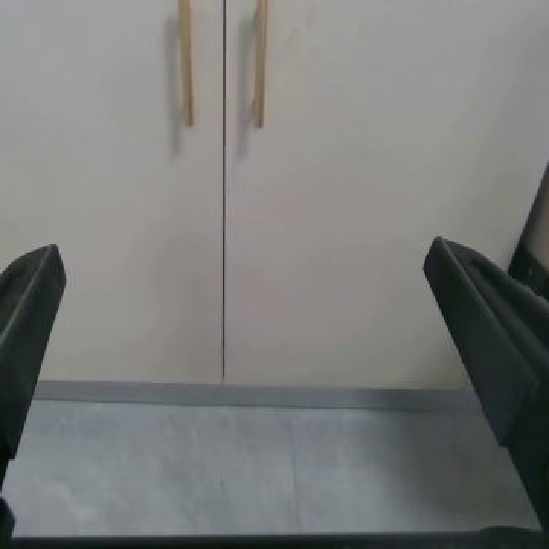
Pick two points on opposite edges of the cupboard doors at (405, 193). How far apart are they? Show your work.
Actual span: about 39.5 cm
Edge pixels: (227, 191), (535, 195)
Apparent span = sqrt((535 - 227)^2 + (195 - 191)^2) = 308 px
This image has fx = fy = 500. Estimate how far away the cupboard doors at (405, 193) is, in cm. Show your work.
Depth = focal length * actual span / apparent span = 500 * 39.5 / 308 = 64.1 cm
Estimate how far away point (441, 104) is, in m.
0.574
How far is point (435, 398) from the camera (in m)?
0.933
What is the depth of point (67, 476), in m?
0.867
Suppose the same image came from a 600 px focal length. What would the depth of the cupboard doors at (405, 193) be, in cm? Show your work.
Depth = focal length * actual span / apparent span = 600 * 39.5 / 308 = 76.9 cm
